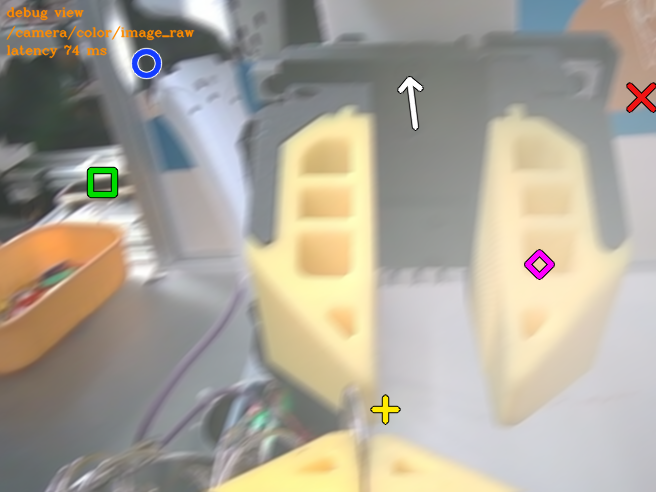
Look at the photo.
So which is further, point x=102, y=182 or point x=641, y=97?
point x=102, y=182
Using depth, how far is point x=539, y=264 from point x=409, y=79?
~5.8 centimeters
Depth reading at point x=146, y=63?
~46.0 centimeters
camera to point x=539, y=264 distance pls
~11.5 centimeters
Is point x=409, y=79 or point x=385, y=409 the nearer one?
point x=409, y=79
